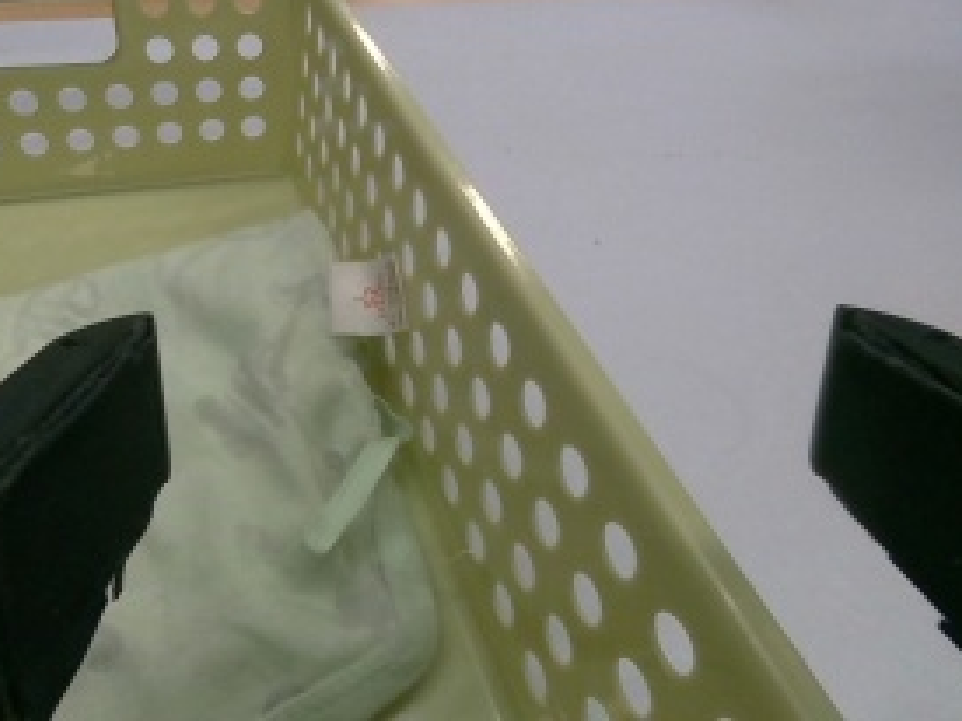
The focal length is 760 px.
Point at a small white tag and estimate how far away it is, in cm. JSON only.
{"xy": [365, 295], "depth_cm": 20.4}
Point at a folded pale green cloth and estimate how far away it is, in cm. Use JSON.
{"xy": [246, 460], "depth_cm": 17.8}
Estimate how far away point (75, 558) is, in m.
0.071
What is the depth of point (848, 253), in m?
0.302
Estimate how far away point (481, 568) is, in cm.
16.7
